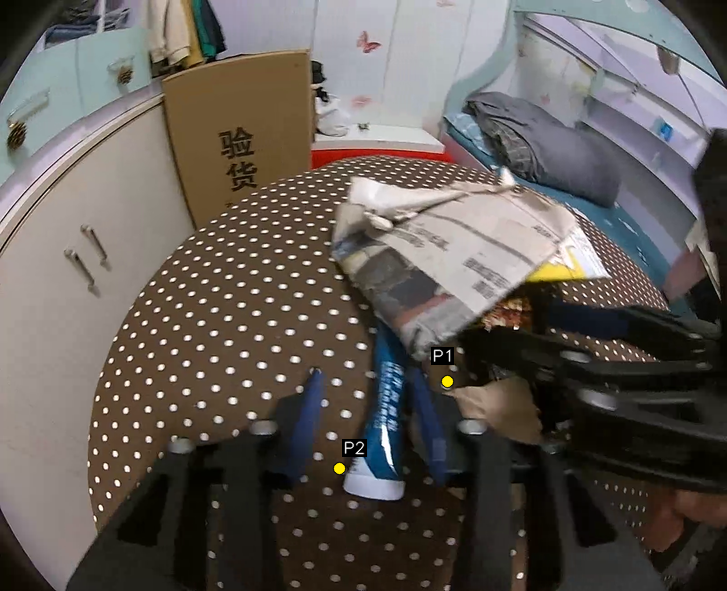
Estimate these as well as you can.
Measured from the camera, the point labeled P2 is 0.103 meters away.
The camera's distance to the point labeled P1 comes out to 0.132 meters.
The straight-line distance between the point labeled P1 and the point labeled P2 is 0.067 meters.
